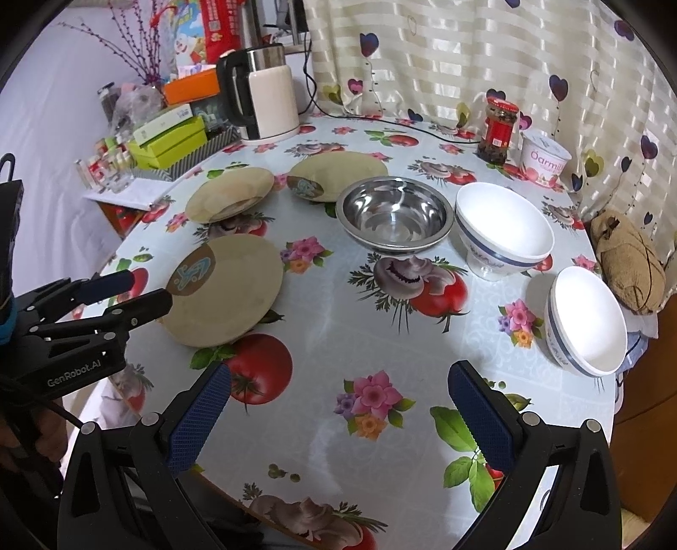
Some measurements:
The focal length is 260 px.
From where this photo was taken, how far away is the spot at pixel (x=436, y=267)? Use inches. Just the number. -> 10.4
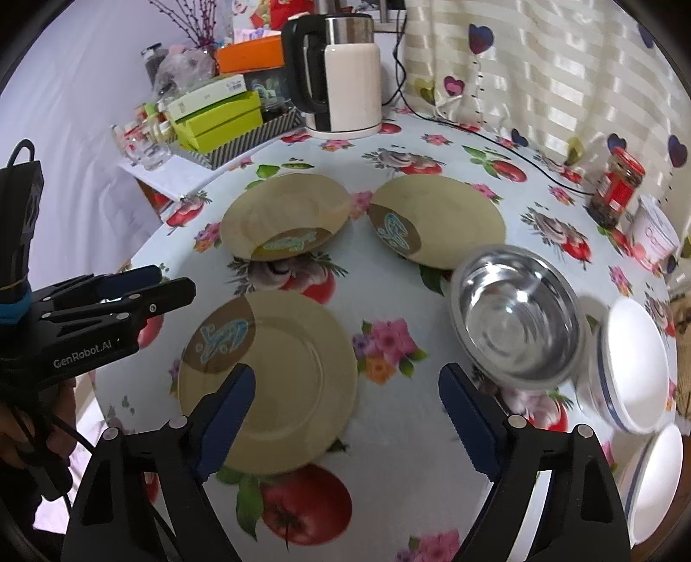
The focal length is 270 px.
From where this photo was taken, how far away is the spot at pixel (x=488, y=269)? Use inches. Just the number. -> 7.9
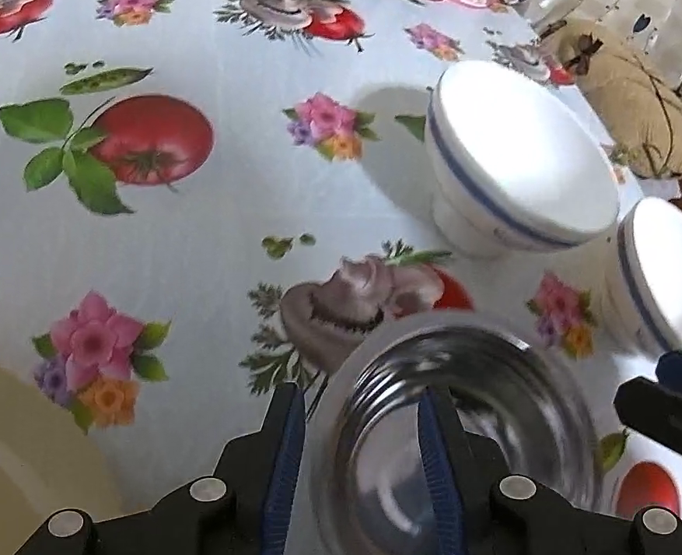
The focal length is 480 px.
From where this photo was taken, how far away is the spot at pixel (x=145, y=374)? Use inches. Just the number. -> 6.9
